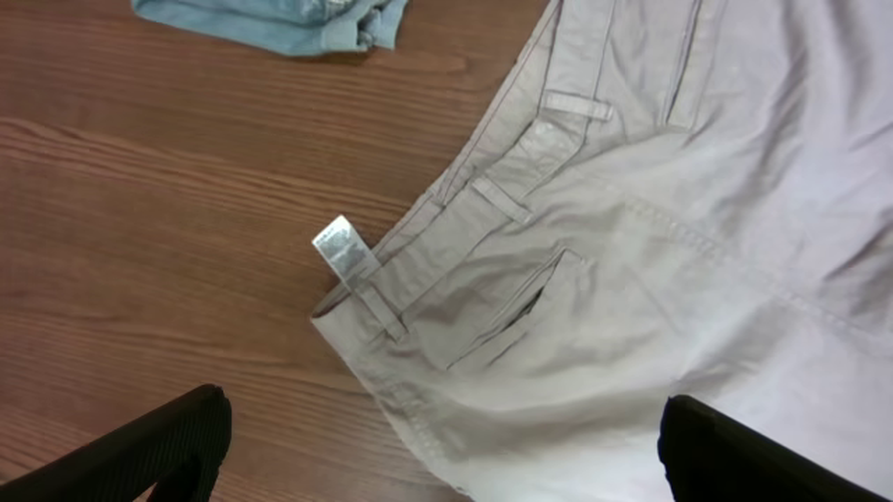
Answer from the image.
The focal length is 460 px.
Relative to the gripper's fingertips, what are the x, y and z of the small white label? Camera axes x right, y down, z forward; units inches.
Answer:
(-3.6, -1.4, 11.6)
